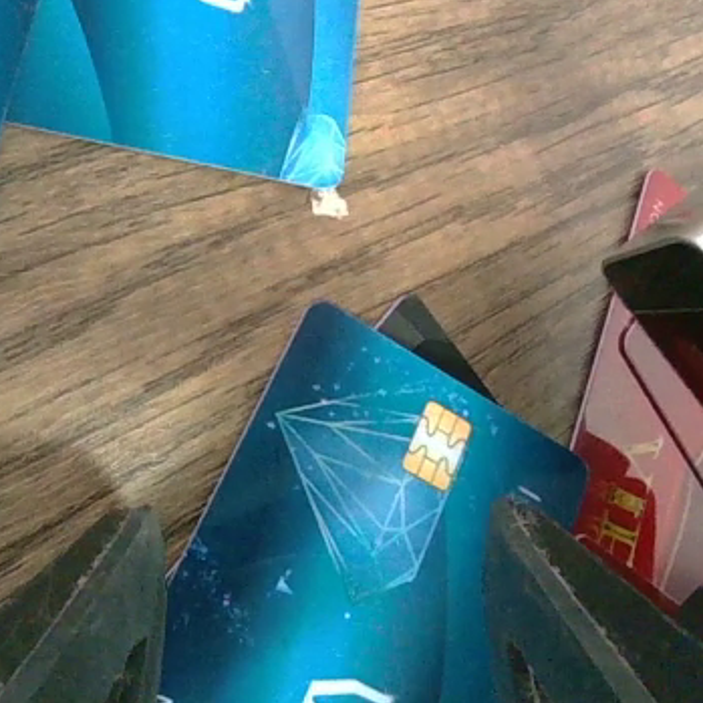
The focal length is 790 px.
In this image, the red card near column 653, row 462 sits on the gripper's right.
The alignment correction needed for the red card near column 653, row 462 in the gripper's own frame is 2.5 in to the right and 1.1 in down.
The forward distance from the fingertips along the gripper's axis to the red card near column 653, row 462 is 2.0 in.
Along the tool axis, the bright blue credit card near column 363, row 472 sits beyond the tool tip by 0.7 in.
